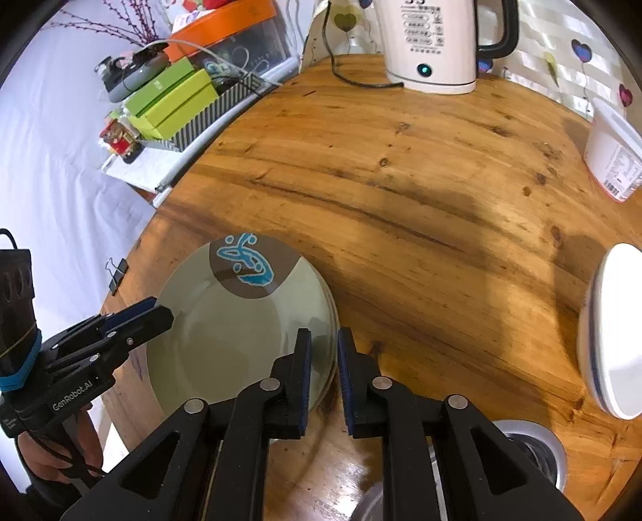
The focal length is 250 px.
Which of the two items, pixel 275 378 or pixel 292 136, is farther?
pixel 292 136

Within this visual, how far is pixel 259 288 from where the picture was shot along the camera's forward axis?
152 mm

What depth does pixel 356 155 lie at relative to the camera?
22.1cm

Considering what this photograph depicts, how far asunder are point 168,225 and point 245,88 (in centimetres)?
32.8

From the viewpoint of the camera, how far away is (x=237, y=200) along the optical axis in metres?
0.240

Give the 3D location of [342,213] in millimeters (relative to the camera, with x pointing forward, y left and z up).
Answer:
(196, -18, 48)

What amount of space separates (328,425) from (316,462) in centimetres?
2.9

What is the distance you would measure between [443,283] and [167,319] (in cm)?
19.3

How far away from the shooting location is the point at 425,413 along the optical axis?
6.3 centimetres

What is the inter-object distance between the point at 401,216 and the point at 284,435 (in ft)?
0.547

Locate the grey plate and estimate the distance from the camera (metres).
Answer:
(241, 333), 0.144 metres

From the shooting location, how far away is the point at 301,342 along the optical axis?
0.102 meters

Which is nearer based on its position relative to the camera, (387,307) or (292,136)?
(387,307)

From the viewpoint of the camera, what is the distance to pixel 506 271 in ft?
0.460

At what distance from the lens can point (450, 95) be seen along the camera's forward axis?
237mm

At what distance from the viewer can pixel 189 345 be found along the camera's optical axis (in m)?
0.149

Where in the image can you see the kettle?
(433, 44)

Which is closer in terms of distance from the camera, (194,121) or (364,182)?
(364,182)

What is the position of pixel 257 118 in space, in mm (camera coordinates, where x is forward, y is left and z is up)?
(314, 96, 234)
